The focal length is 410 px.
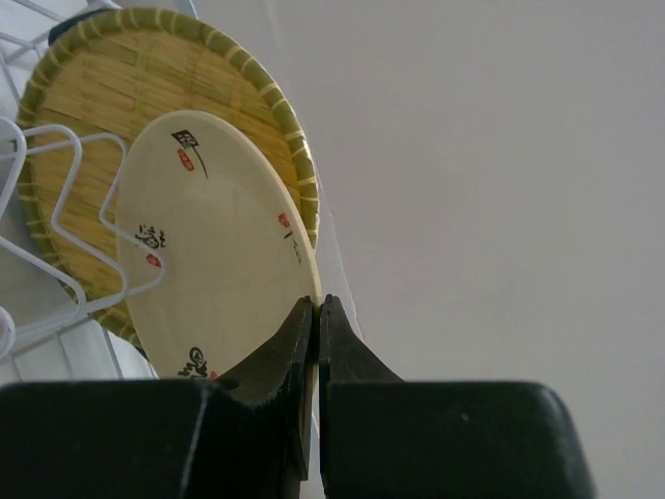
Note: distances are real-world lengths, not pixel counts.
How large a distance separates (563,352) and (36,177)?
18.30 inches

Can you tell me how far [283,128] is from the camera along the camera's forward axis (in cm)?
18.8

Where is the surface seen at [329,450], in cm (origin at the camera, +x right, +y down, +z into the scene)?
(0.0, 1.5, 3.1)

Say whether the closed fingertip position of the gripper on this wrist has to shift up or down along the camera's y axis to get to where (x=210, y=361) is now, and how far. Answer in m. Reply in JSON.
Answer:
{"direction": "down", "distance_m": 0.037}

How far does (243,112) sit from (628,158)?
343 mm

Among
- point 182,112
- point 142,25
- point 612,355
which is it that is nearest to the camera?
point 182,112

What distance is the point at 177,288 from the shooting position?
0.717 ft

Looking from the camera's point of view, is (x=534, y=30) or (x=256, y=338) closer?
(x=256, y=338)

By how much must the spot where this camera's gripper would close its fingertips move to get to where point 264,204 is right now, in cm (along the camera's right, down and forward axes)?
(-2.3, -3.9, 1.8)

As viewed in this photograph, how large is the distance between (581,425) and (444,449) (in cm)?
49.7

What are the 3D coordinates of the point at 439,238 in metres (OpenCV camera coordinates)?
(0.105, -0.014, 0.412)

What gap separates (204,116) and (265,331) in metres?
0.096

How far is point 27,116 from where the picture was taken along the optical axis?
0.720 ft

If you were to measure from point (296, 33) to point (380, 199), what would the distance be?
0.578ft

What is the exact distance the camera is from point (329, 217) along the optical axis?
0.427 metres

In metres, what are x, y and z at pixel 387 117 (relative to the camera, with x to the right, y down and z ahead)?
(0.050, -0.128, 0.391)

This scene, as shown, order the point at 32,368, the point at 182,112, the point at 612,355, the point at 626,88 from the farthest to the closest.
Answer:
1. the point at 612,355
2. the point at 626,88
3. the point at 32,368
4. the point at 182,112

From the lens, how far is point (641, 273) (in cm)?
37.8

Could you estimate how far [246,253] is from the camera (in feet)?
0.602

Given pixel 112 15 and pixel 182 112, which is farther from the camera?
pixel 112 15

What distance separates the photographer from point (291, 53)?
39.2 centimetres

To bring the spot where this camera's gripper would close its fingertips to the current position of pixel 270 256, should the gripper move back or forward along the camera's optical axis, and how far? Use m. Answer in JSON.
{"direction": "forward", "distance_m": 0.025}

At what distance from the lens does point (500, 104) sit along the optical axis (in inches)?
14.47

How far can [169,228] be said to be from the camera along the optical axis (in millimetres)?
209

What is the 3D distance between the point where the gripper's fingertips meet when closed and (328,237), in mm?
286

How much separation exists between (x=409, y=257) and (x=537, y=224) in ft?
0.409

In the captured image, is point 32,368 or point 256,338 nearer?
point 256,338
